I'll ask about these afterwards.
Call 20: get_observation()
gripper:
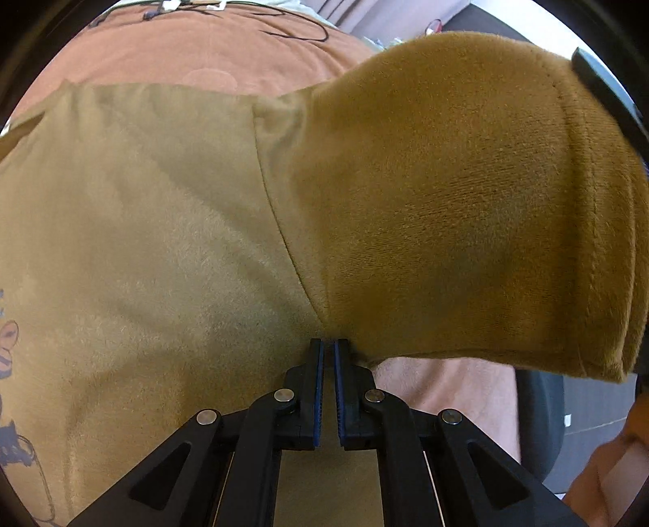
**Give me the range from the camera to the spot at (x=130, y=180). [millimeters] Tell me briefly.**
About 95 millimeters from the camera.

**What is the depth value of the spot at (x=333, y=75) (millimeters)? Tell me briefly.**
It's roughly 226 millimeters from the lens.

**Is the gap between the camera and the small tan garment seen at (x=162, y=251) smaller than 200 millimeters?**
Yes.

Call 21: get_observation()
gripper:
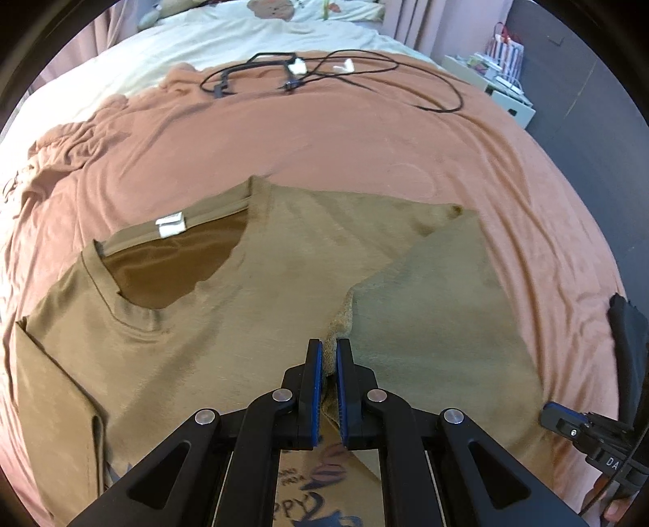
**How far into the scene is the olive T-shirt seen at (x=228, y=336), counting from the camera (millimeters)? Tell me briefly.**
It's roughly 148 millimeters from the lens.

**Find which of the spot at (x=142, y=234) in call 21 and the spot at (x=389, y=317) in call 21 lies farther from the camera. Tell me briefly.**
The more distant is the spot at (x=142, y=234) in call 21.

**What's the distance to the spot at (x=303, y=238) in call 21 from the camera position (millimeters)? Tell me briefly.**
About 181 millimeters.

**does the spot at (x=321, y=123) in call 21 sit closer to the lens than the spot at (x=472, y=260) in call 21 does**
No.

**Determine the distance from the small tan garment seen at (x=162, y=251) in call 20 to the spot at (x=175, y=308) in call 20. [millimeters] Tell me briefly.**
Around 27 millimeters, point to point.

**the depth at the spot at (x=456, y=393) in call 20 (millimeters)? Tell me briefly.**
Its depth is about 157 millimeters.

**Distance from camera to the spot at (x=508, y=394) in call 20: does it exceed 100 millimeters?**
Yes.

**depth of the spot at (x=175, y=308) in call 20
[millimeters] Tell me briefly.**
Its depth is about 91 millimeters.

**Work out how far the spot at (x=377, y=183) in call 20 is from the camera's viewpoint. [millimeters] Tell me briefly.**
Its depth is about 86 millimeters.

